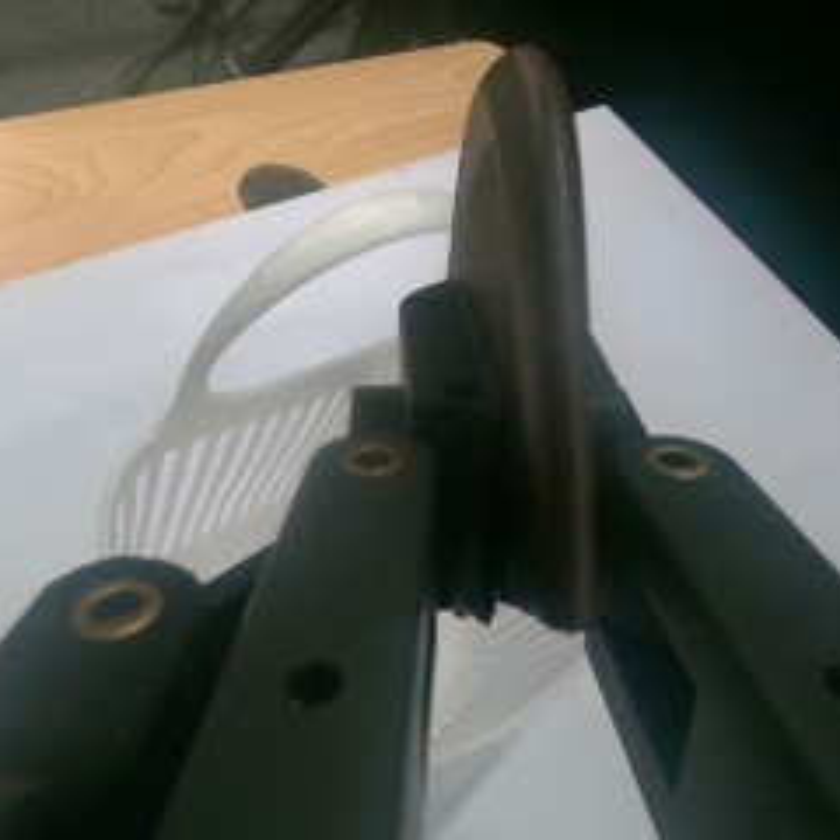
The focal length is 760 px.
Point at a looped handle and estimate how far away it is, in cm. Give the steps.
Pixel: (400, 215)
Endpoints: (193, 352), (434, 190)
Size in the image = sqrt((434 - 193)^2 + (352 - 190)^2) = 290 px
True size: about 5.8 cm
Depth = focal length * true size / size in the image = 760 * 5.8 / 290 = 15.2 cm
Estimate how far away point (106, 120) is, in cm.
35.4
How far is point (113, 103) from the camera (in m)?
0.362
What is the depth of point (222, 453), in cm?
18.9
